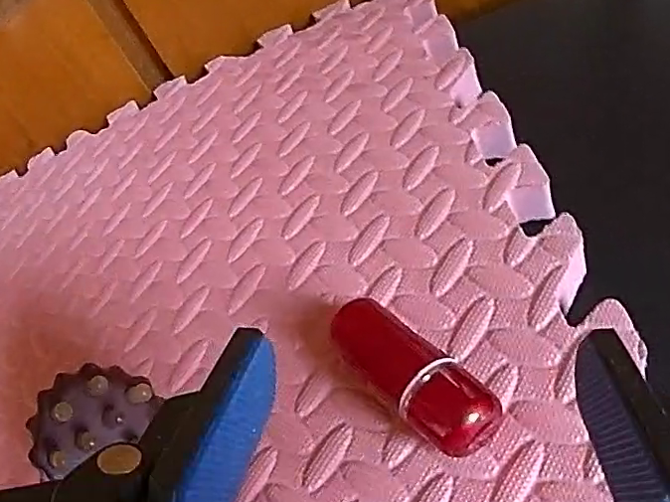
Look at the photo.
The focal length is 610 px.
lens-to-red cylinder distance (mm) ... 182
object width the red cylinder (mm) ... 24
